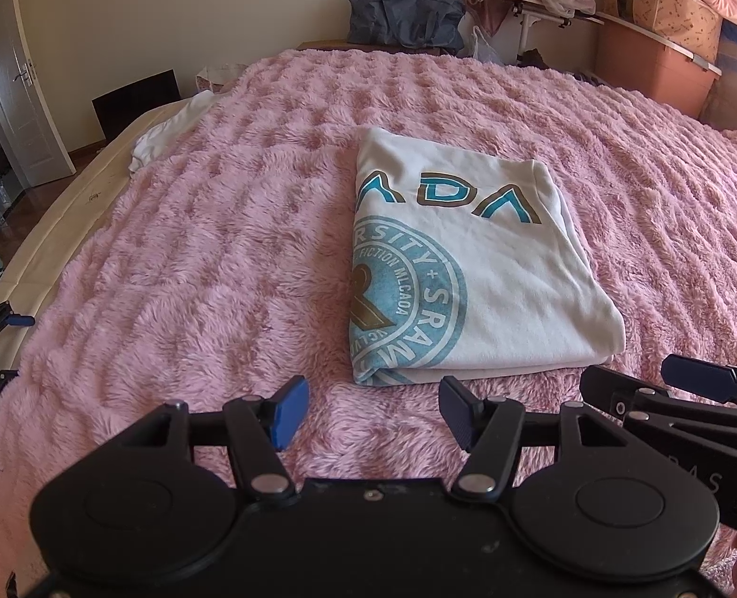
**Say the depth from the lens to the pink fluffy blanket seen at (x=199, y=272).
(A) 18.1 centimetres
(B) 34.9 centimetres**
(B)

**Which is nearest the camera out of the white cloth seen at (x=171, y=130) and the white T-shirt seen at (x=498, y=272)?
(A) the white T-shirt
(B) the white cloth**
(A)

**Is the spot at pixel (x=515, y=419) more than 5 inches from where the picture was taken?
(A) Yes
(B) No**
(B)

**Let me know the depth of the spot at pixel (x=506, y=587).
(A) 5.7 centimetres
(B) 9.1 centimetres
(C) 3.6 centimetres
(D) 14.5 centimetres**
(C)

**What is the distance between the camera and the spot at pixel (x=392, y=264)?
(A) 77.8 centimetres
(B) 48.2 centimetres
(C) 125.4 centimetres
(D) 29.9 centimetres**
(D)

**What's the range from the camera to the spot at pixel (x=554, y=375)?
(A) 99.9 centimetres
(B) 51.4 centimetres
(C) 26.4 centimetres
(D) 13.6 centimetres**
(C)

